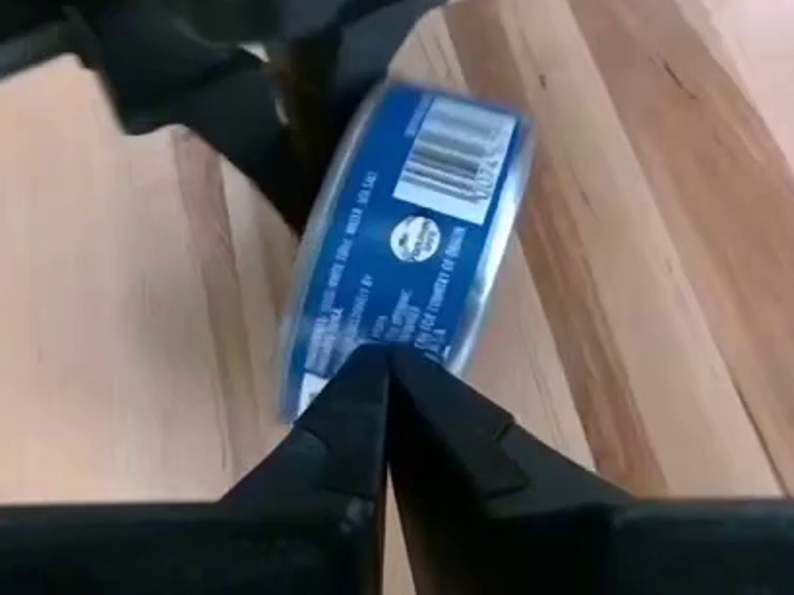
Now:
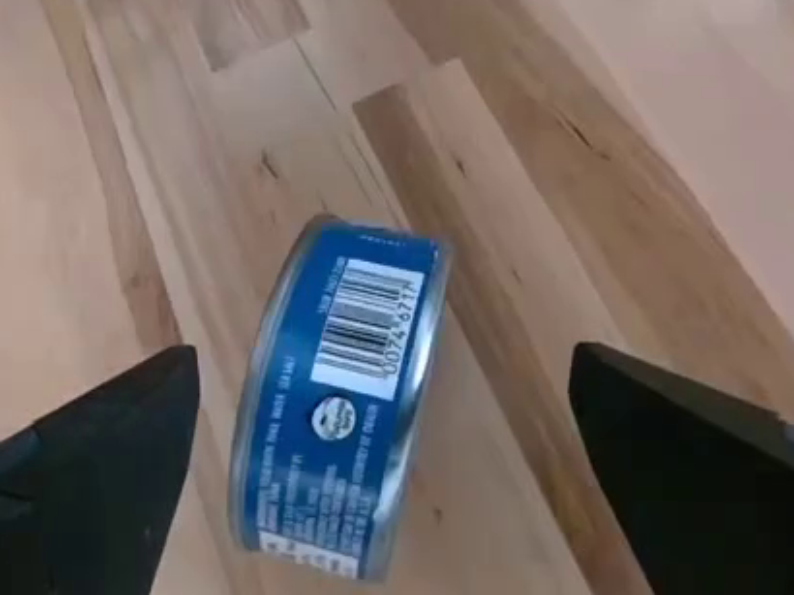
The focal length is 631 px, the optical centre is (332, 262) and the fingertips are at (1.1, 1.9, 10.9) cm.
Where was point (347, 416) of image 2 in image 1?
[430, 237]
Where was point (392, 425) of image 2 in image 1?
[476, 252]
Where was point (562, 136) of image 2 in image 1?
[653, 72]
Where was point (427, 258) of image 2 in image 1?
[517, 115]
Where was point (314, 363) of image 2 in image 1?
[398, 181]
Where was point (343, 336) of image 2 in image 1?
[431, 158]
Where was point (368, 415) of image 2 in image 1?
[454, 239]
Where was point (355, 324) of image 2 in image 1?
[444, 150]
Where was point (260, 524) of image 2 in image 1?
[308, 365]
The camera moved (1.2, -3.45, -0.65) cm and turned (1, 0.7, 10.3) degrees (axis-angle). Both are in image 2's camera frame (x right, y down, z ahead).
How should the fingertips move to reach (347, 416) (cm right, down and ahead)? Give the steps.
Same point in image 1: (430, 237)
Lens distortion: small
Corrected for the turn = (430, 237) rotated by (-1, -0.7, -10.3) degrees = (417, 232)
Shift in y = 232 - 416 = -184 px
Pixels from centre = 232 - 262 = -30 px
Depth = (focal length * move down - pixels from centre * move ahead) / shift = (631 * (-3.45) - (-30) * (-0.65)) / (-184) = (-2176.95 - 19.5) / (-184) = -2196.45 / (-184) = 11.9 cm
Right of the camera = (x - centre x) * depth / focal length = (347 - 332) * 11.9 / 631 = 0.3 cm
Down from the camera = (y - centre y) * depth / focal length = (416 - 262) * 11.9 / 631 = 2.9 cm
Offset = (right, down, depth) - fingertips = (0.3, 2.9, 11.9) - (1.1, 1.9, 10.9) = (-0.8, 1.0, 1.0) cm
Between the fingers? maybe
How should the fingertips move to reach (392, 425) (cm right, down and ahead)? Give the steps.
Same point in image 1: (476, 252)
Lens distortion: small
Corrected for the turn = (476, 252) rotated by (-1, -0.7, -10.3) degrees = (465, 238)
Shift in y = 238 - 425 = -187 px
Pixels from centre = 238 - 262 = -24 px
Depth = (focal length * move down - pixels from centre * move ahead) / shift = (631 * (-3.45) - (-24) * (-0.65)) / (-187) = (-2176.95 - 15.6) / (-187) = -2192.55 / (-187) = 11.7 cm
Right of the camera = (x - centre x) * depth / focal length = (392 - 332) * 11.7 / 631 = 1.1 cm
Down from the camera = (y - centre y) * depth / focal length = (425 - 262) * 11.7 / 631 = 3.0 cm
Offset = (right, down, depth) - fingertips = (1.1, 3.0, 11.7) - (1.1, 1.9, 10.9) = (0.0, 1.1, 0.8) cm
Between the fingers? maybe
